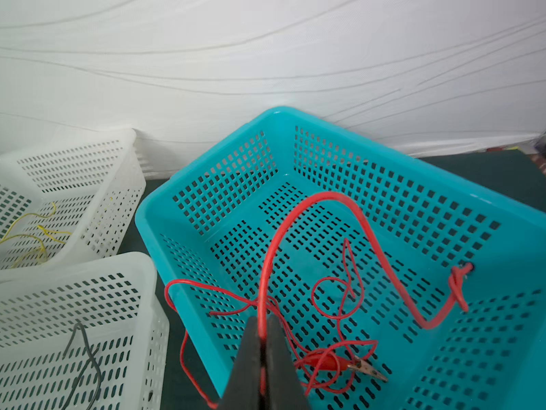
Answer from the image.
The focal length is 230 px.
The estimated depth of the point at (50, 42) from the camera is 30.8 cm.
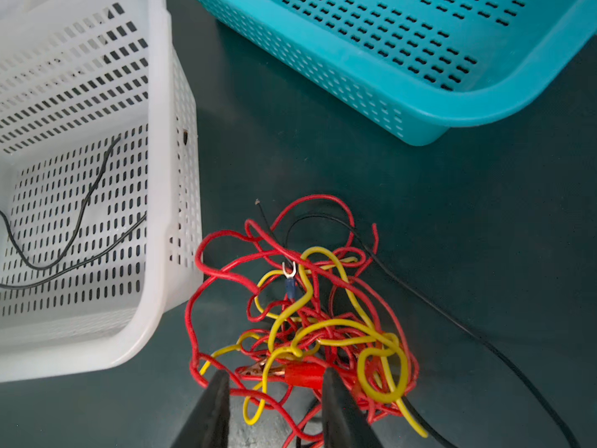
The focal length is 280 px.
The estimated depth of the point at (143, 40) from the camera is 25.0 cm.
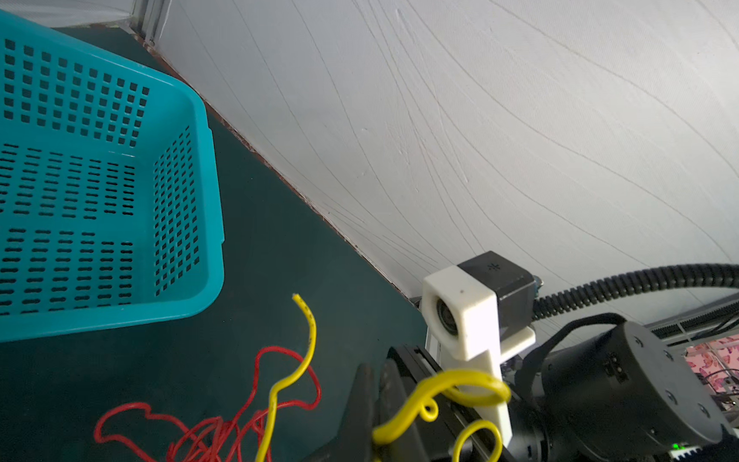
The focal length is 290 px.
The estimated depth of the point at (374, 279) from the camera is 55.4 cm.
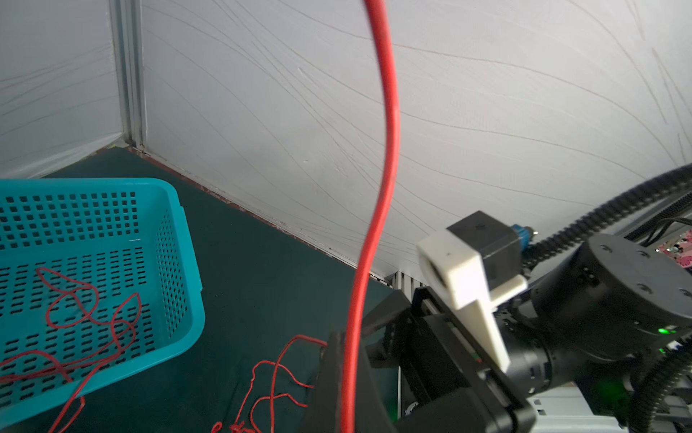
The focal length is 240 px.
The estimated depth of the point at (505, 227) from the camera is 13.4 cm.
